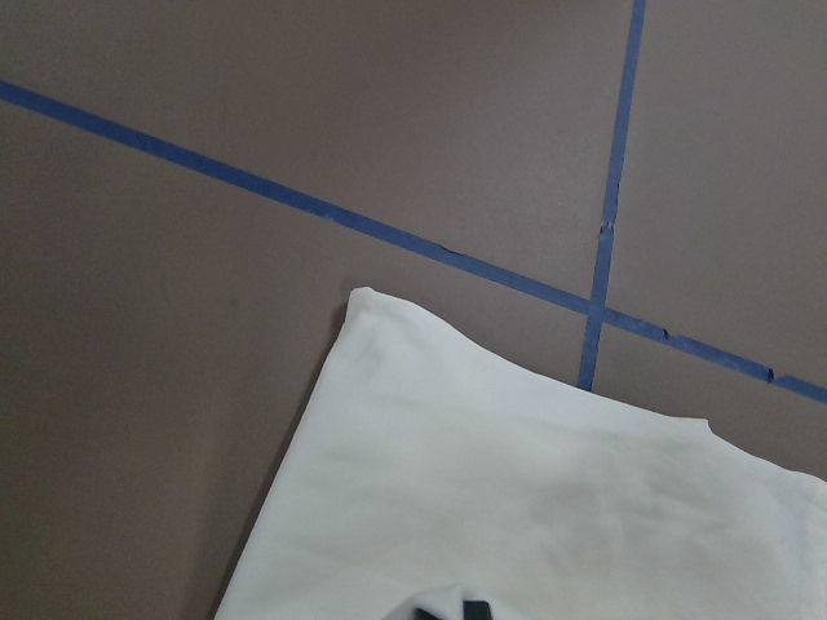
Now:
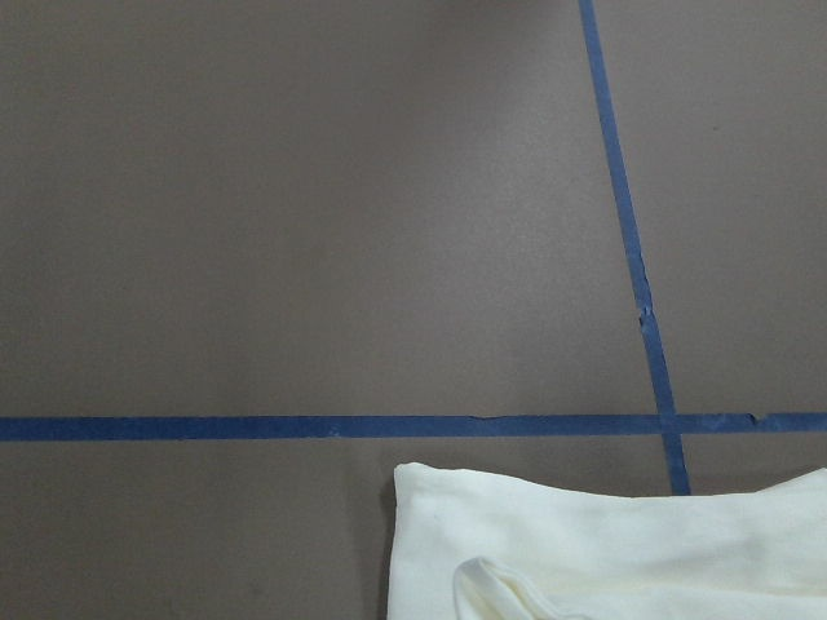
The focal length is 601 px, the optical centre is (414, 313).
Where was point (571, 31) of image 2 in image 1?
out of view
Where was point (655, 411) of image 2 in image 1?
[588, 297]
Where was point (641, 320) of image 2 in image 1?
[601, 229]
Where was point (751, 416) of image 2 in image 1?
[665, 331]
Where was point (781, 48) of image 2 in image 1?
[796, 75]
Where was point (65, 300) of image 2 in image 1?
[152, 47]
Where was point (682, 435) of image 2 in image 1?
[604, 323]
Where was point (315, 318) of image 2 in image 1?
[343, 131]
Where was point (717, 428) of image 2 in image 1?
[634, 328]
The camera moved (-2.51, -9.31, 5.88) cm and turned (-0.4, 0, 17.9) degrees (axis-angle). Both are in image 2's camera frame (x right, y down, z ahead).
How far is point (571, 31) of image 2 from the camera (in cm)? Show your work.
Same point in image 1: out of view, so can't triangulate
Depth by eye ≈ 39.1 cm
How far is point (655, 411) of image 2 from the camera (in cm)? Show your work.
Same point in image 1: (588, 297)
Lens distortion: small
Without the rotation = (588, 297) rotated by (0.4, 0, -17.9) degrees = (574, 240)
Disparity in y = 240 − 411 = -171 px
Pixels from centre = 240 − 313 = -73 px
Depth = (focal length × move down − pixels from centre × move ahead) ÷ disparity = (601 × (-9.31) − (-73) × 5.88) ÷ (-171) = (-5595.31 − (-429.24)) ÷ (-171) = -5166.07 ÷ (-171) = 30.2 cm
